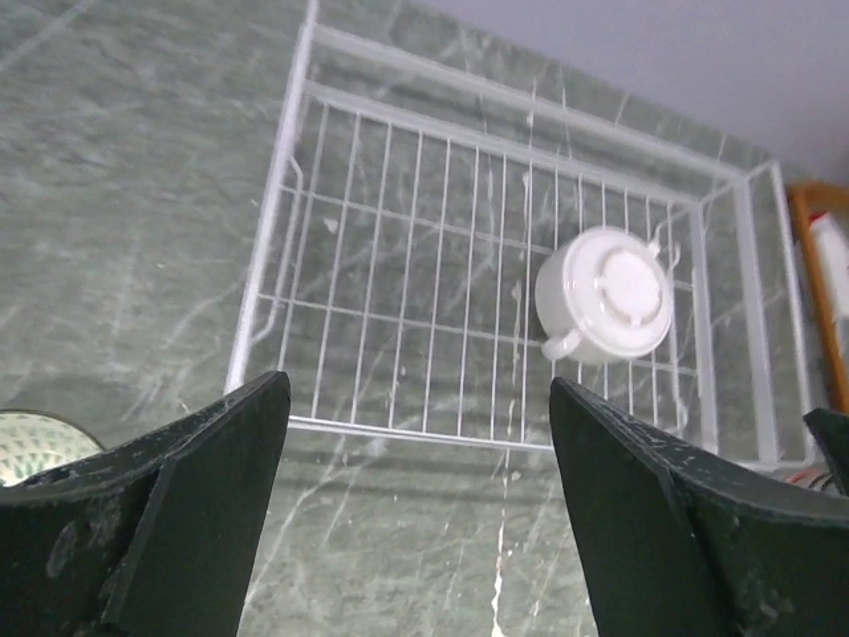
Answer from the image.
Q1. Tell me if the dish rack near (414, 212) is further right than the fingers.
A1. nope

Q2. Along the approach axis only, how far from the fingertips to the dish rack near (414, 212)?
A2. 29.1 centimeters

